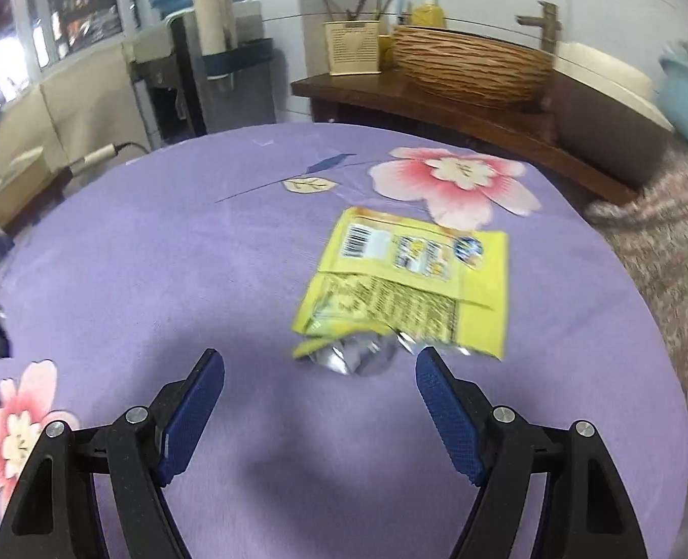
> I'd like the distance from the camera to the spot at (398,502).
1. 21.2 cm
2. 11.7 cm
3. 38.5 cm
2
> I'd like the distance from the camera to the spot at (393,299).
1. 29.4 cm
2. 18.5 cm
2
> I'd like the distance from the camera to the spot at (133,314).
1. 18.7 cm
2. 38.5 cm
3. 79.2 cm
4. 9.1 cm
1
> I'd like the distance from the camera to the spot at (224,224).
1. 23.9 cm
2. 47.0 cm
1
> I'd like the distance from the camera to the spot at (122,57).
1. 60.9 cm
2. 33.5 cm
1
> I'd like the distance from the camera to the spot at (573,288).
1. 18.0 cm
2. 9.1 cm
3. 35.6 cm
1
